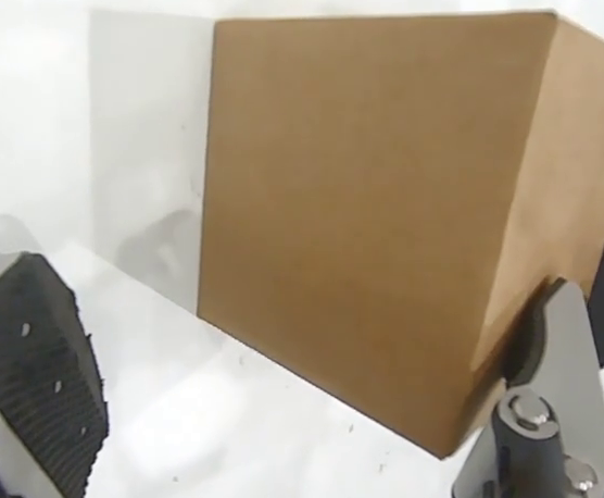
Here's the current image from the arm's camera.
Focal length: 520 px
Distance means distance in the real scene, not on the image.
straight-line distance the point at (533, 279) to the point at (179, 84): 9.3 centimetres
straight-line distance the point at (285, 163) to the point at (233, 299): 4.1 centimetres
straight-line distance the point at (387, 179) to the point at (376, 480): 22.0 centimetres
